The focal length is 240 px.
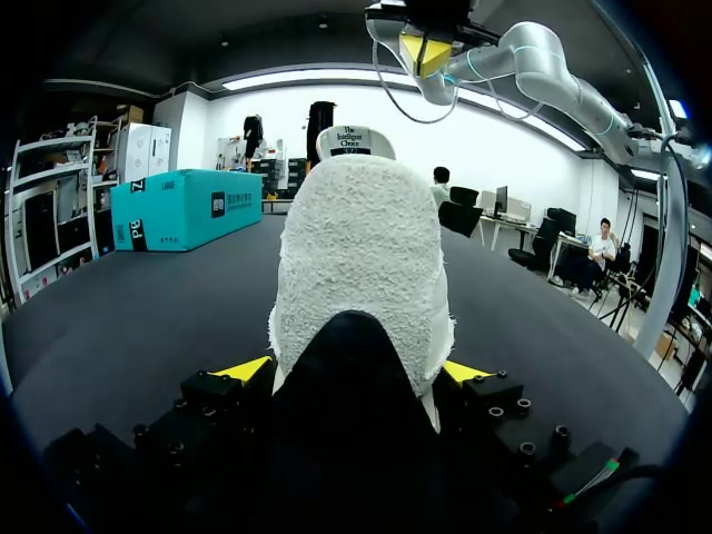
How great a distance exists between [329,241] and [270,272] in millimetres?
251

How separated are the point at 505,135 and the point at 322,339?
13.587 feet

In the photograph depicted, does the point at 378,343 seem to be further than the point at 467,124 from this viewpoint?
No

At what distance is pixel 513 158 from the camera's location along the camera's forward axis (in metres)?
2.756

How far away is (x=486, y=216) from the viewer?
8.960ft

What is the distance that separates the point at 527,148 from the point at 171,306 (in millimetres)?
4458

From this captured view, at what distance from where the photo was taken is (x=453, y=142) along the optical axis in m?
2.761

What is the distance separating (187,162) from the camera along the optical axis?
2.510 m

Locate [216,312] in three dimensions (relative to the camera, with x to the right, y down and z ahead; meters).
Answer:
(-0.129, 0.037, 0.193)

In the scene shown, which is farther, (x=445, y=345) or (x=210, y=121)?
(x=210, y=121)

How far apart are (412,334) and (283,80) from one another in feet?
11.731

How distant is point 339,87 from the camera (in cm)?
255.7

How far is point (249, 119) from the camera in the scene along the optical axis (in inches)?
81.12

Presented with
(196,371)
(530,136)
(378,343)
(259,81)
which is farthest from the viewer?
(530,136)

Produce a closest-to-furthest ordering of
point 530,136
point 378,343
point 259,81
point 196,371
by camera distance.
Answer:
1. point 378,343
2. point 196,371
3. point 259,81
4. point 530,136

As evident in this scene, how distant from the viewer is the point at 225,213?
485 mm

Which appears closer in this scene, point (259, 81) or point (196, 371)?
point (196, 371)

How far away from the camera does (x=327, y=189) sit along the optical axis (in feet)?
0.240

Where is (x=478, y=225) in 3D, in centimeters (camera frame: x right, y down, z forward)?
(168.6, -64.4, 280.0)

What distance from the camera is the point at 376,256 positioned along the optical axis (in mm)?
74

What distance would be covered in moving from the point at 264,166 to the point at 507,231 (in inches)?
138.08

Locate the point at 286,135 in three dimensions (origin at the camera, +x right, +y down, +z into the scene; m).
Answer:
(-0.938, -1.929, 2.786)

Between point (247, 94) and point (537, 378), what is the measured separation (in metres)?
4.137
